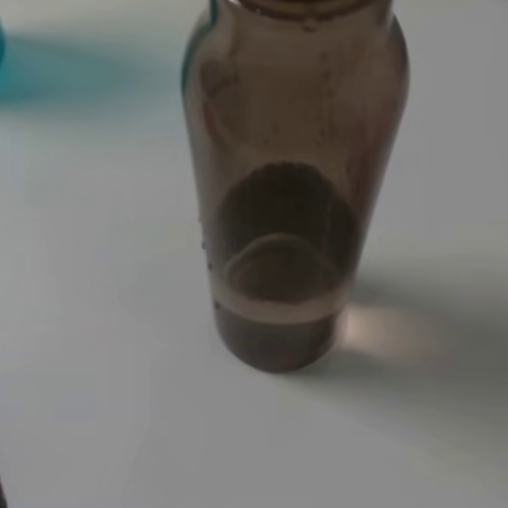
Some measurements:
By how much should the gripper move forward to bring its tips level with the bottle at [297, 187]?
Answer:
approx. 0.097 metres
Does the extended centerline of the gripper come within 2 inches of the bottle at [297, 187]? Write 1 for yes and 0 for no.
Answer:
1
